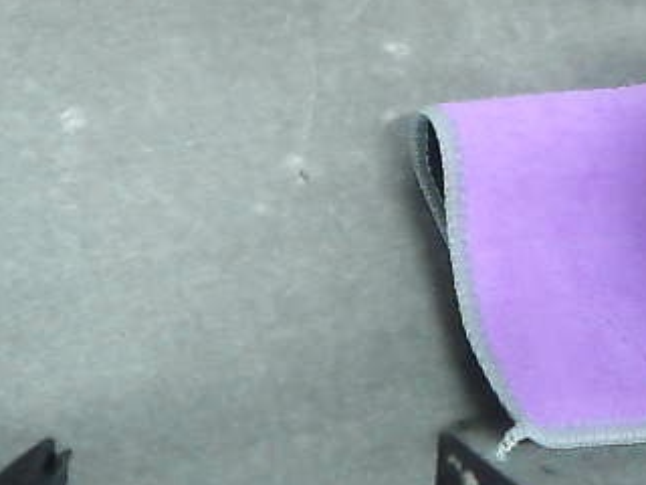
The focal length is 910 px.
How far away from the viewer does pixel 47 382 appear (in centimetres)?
26.4

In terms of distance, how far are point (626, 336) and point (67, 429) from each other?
0.592 feet

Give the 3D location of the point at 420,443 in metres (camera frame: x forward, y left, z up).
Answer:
(0.284, -0.030, -0.061)

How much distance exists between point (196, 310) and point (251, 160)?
0.059m

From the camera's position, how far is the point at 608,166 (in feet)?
1.091

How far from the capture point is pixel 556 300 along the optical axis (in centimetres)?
30.7

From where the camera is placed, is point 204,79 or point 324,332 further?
point 204,79

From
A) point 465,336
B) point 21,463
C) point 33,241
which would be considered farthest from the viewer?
point 465,336

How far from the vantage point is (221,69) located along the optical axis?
0.329m

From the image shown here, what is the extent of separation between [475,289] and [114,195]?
12.1cm

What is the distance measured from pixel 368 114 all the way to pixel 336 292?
7.3 centimetres

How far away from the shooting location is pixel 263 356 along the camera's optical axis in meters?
0.284

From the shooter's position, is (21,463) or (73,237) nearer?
(21,463)

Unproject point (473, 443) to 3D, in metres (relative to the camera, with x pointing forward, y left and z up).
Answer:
(0.288, -0.046, -0.062)

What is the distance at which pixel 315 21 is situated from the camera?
1.146ft

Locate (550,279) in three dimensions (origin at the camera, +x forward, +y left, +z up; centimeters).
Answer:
(31.0, -7.4, -1.2)

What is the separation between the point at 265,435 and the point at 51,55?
0.498 feet

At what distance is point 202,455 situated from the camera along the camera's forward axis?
26.6 centimetres

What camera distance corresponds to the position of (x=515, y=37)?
369mm

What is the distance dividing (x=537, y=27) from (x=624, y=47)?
0.037 metres

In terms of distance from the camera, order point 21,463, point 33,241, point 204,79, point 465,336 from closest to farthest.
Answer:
1. point 21,463
2. point 33,241
3. point 465,336
4. point 204,79

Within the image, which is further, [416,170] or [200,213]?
[416,170]

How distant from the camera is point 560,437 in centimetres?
28.4
